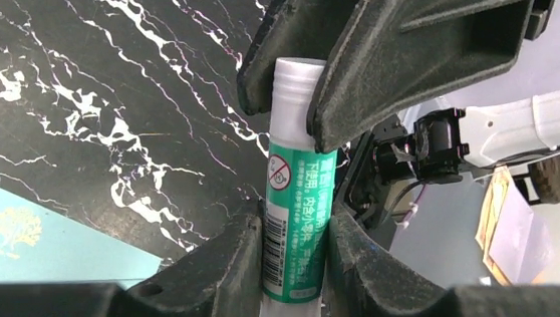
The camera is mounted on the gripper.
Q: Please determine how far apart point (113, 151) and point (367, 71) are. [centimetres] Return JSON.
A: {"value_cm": 30.3}
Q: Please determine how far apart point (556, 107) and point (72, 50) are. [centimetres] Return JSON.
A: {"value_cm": 46.8}
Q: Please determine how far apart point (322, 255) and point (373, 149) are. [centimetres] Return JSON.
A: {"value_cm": 50.6}
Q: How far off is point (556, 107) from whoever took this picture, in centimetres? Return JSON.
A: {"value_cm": 44.0}
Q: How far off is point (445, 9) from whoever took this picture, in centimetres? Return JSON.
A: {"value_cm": 11.5}
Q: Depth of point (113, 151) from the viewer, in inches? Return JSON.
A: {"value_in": 14.3}
